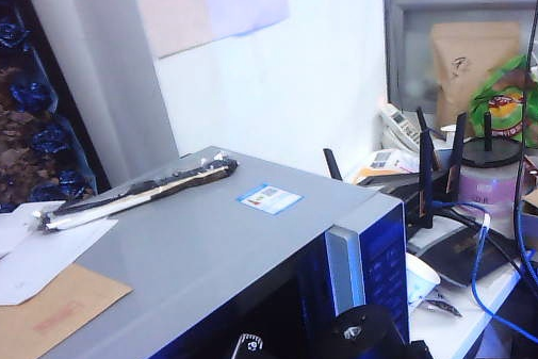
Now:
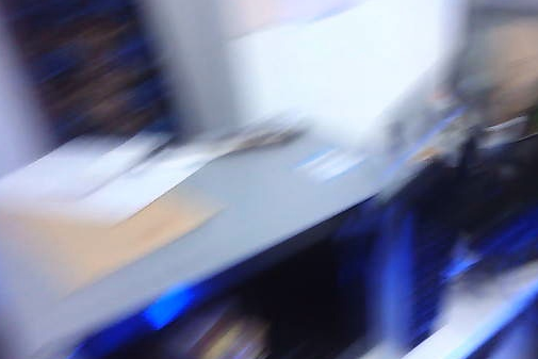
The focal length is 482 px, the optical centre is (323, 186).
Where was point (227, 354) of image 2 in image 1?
out of view
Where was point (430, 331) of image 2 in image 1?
hidden
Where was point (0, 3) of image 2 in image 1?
out of view
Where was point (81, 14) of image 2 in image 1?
out of view
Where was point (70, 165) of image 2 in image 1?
out of view
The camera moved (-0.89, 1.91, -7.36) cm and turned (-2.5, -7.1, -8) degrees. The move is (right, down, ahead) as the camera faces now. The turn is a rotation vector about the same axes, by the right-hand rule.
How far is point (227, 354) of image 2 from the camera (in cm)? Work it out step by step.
Same point in image 1: out of view, so can't triangulate
Depth: about 55.4 cm
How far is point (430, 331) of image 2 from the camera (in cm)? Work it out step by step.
Same point in image 1: hidden, so can't triangulate
Depth: about 66.3 cm
